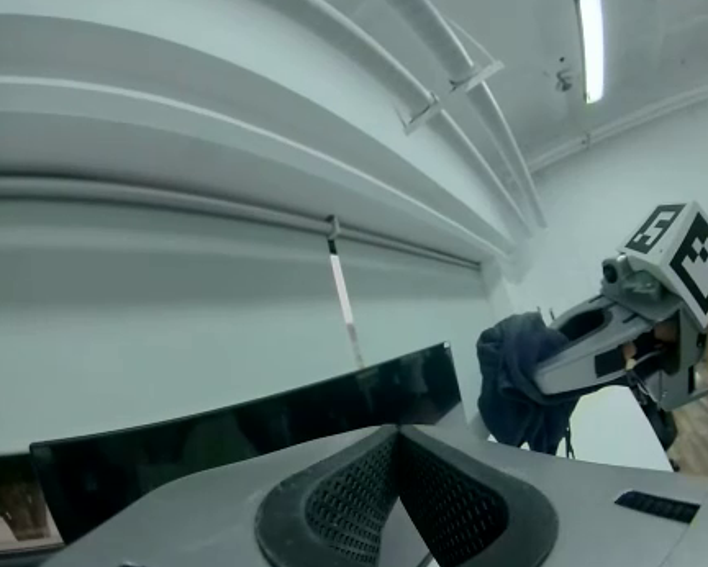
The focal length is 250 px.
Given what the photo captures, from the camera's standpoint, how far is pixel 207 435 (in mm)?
183

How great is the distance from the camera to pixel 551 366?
0.143m

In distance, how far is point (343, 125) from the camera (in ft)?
2.703

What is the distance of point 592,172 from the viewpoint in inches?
77.74

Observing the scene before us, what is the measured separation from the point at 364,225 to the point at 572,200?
2715mm

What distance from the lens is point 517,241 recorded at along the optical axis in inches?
100.20

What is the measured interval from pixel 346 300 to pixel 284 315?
0.274 m

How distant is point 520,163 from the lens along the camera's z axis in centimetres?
116.0

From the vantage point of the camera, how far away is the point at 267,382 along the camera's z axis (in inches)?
25.23

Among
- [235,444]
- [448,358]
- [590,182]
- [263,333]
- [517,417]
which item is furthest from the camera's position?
[590,182]

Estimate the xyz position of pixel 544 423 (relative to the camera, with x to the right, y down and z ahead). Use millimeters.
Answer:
(161, 120, 154)

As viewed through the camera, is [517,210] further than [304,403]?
Yes

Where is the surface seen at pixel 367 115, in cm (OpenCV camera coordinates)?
(3.8, -66.5, 88.9)

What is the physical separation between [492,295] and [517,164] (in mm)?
1260

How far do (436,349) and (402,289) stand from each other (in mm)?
778

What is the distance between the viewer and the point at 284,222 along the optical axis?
0.864 m

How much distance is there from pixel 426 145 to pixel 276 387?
137.1 centimetres

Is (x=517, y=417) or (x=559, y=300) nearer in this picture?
(x=517, y=417)

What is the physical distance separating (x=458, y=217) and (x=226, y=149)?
4.814ft

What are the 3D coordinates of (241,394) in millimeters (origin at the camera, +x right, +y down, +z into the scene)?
(-295, 277, 583)

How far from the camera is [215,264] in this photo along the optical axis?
676mm

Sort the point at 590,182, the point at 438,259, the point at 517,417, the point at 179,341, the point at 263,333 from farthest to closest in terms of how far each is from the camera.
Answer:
the point at 590,182
the point at 438,259
the point at 263,333
the point at 179,341
the point at 517,417

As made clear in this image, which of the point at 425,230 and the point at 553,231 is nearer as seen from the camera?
the point at 425,230
